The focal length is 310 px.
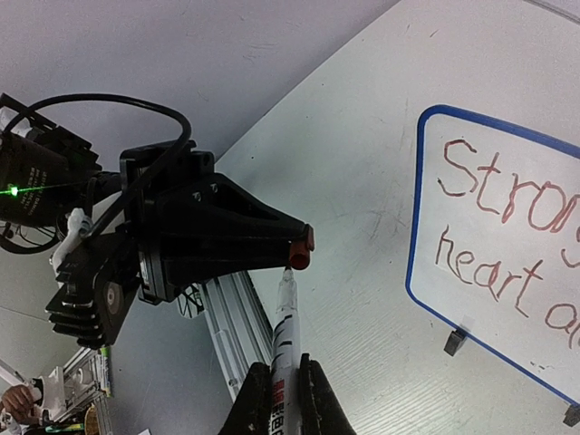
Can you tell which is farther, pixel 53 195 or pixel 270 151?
pixel 270 151

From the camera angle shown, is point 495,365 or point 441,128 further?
point 495,365

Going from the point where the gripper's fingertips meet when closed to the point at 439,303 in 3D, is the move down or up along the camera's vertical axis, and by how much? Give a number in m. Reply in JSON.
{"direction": "down", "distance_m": 0.031}

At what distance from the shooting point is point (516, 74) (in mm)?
330

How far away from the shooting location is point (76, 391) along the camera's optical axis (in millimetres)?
688

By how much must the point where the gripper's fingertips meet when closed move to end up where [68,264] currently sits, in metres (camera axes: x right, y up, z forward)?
(-0.089, 0.033, 0.012)

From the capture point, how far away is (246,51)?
548 mm

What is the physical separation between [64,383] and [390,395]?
37.52 inches

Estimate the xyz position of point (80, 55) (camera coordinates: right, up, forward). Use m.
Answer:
(-0.360, 0.292, 0.422)

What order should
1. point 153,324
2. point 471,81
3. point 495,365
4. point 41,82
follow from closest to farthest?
point 495,365 → point 471,81 → point 41,82 → point 153,324

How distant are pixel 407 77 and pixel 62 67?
0.604 metres

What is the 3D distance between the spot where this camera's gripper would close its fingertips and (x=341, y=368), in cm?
29.0

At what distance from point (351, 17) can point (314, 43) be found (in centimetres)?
10.5

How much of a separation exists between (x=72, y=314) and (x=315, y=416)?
92mm

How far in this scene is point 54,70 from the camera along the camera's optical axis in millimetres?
416

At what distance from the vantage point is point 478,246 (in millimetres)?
204

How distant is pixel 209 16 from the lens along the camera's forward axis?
0.474 meters

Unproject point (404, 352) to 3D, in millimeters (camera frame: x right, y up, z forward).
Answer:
(136, -148, 311)

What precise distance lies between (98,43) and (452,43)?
610mm

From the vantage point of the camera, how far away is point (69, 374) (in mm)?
733

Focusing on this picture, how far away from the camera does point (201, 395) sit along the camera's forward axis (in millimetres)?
442

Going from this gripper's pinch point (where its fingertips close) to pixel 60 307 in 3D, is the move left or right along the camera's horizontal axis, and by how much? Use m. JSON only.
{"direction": "left", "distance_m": 0.087}

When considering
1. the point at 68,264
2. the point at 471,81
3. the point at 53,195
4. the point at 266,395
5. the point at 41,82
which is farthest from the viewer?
the point at 41,82

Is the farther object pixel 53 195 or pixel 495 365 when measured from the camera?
pixel 495 365

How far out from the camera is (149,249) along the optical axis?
0.172m

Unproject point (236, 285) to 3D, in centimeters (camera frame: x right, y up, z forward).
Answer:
(-7.2, -10.3, 48.3)

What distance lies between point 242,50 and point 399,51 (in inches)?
11.65
